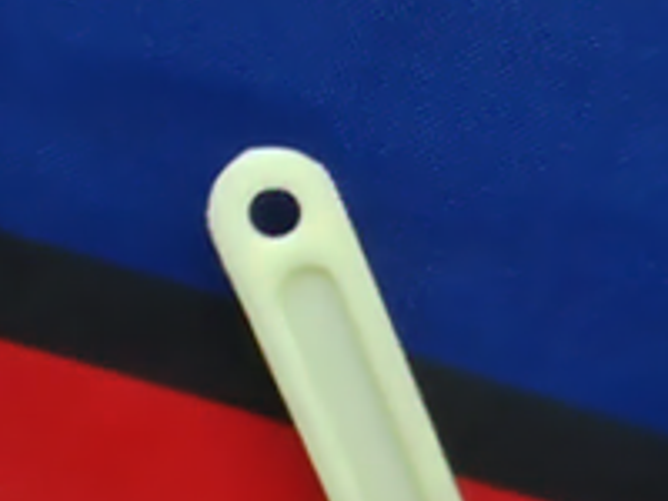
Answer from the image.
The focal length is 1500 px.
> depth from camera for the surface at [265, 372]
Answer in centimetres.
approximately 29.5 centimetres
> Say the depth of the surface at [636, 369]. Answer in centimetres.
approximately 29.3 centimetres
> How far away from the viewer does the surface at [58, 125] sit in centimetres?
approximately 29.2 centimetres
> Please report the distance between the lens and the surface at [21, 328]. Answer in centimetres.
approximately 29.6 centimetres
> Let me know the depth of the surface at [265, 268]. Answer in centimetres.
approximately 27.7 centimetres
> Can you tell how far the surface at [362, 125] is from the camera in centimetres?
approximately 29.0 centimetres
